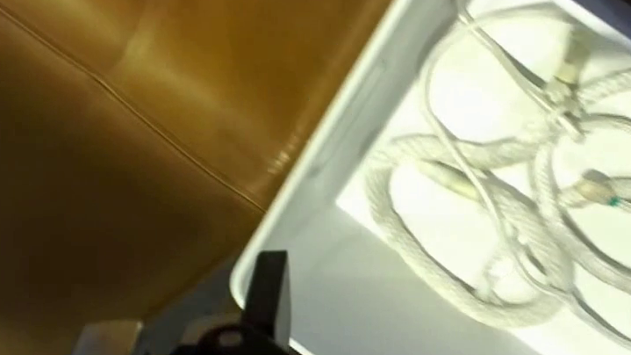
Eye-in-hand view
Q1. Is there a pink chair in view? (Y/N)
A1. N

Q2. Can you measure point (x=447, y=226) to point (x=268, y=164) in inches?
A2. About 6.7 in

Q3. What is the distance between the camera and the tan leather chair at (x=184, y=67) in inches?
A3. About 23.4 in

